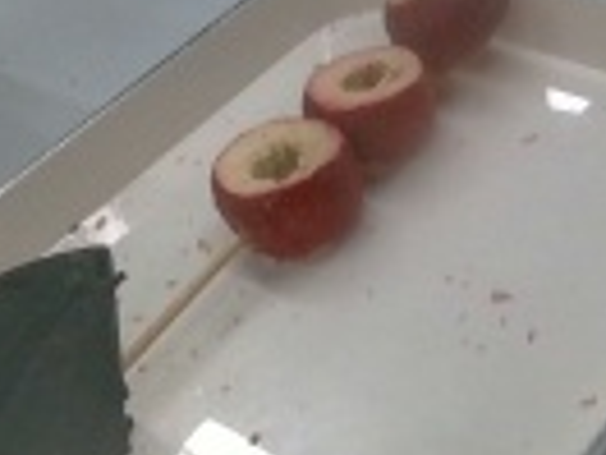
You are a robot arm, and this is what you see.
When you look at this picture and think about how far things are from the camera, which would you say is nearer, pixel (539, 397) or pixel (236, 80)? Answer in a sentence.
Pixel (539, 397) is closer.
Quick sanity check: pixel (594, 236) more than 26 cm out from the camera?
no
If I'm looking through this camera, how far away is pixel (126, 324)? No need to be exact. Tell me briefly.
Estimated at 22 cm.
